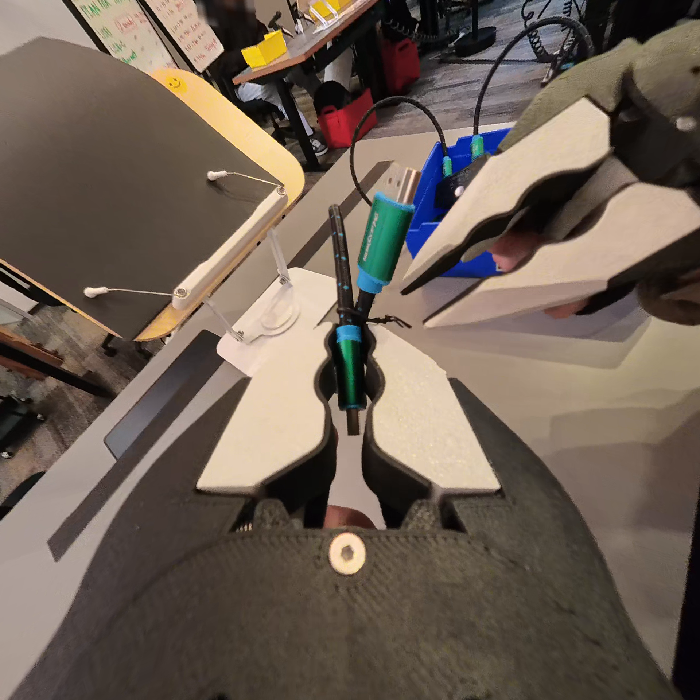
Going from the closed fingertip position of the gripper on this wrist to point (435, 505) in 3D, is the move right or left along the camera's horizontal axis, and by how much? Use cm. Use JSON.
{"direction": "right", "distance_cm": 1.7}

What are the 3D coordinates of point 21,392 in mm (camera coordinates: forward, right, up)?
(2106, -2354, -307)

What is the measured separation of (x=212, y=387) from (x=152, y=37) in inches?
58.00

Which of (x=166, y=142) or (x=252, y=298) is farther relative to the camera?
(x=252, y=298)

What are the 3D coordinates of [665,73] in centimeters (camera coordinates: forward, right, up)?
(11.0, 11.8, 10.3)

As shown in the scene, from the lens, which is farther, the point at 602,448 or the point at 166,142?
the point at 166,142

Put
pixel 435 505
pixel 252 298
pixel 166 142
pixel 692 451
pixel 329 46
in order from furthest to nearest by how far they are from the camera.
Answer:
pixel 329 46 > pixel 252 298 > pixel 166 142 > pixel 692 451 > pixel 435 505

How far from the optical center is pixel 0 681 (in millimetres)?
341

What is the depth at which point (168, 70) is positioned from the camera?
1.302 ft

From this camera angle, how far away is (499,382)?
1.100ft

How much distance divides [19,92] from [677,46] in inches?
24.80

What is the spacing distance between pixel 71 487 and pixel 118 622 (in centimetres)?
62.6

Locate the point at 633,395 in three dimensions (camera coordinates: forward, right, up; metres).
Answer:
(0.285, 0.275, -0.044)

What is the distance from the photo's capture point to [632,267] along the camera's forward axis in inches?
4.10

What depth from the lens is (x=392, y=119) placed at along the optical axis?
8.533 feet

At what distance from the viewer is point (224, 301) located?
62.1 centimetres

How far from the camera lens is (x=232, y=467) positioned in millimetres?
67

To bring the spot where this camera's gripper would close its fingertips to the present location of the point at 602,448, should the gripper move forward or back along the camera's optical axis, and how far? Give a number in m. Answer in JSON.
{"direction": "forward", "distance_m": 0.128}

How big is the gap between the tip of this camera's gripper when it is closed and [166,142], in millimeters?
419

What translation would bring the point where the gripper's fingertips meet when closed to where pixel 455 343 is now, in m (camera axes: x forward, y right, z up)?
(0.240, 0.138, -0.002)

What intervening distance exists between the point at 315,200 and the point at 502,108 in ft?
7.15

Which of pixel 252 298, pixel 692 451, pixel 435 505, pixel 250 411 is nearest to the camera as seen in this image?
pixel 435 505

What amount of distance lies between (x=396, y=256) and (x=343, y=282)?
2.8cm

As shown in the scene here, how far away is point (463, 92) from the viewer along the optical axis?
7.913 ft

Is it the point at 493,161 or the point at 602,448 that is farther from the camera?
the point at 602,448

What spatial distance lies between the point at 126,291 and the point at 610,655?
41.9 cm

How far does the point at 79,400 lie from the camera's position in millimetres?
1813
